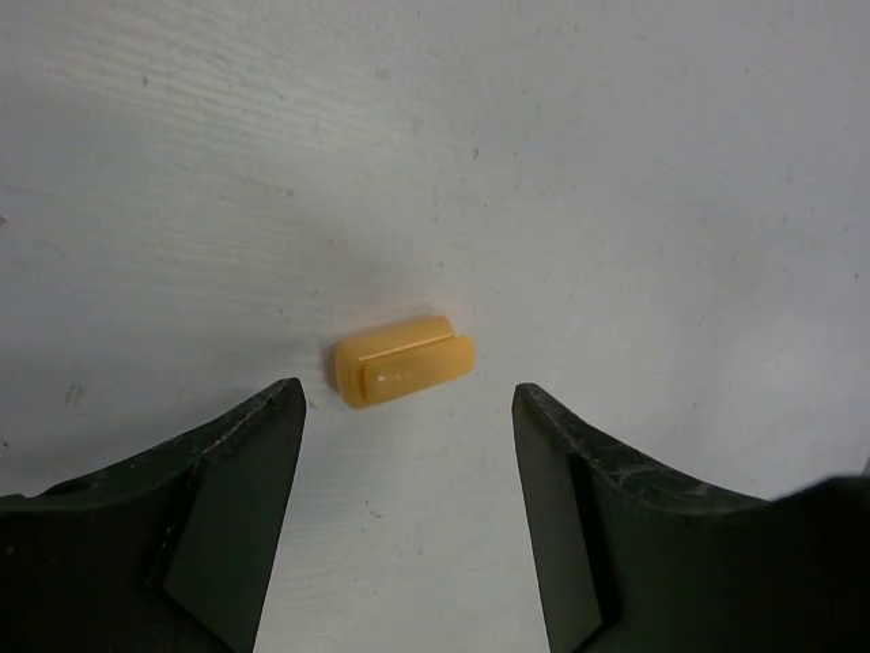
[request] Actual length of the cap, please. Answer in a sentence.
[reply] In real life, the cap is about 0.050m long.
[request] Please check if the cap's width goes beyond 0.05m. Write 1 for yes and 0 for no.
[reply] 0
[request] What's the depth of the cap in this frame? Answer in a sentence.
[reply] The cap lies at roughly 0.172m from the camera.
